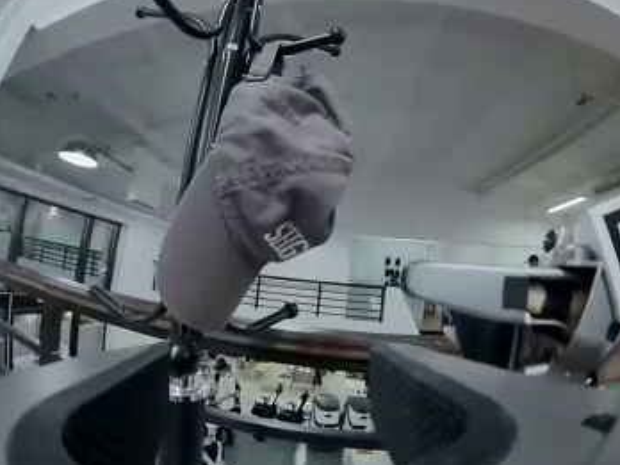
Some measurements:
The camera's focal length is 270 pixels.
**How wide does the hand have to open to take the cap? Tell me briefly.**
About 11.3 centimetres.

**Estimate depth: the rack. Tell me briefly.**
Roughly 28.2 centimetres from the viewpoint.

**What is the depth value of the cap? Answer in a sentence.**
I'd say 19.3 centimetres.

